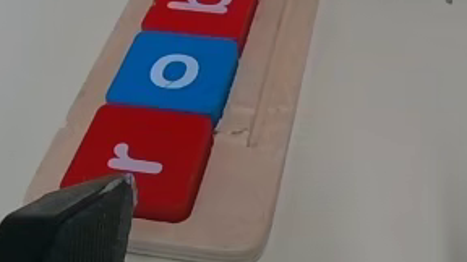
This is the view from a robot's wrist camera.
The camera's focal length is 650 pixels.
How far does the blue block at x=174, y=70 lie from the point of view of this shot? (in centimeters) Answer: ~20.5 centimeters.
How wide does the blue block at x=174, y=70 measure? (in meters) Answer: ~0.035 meters.
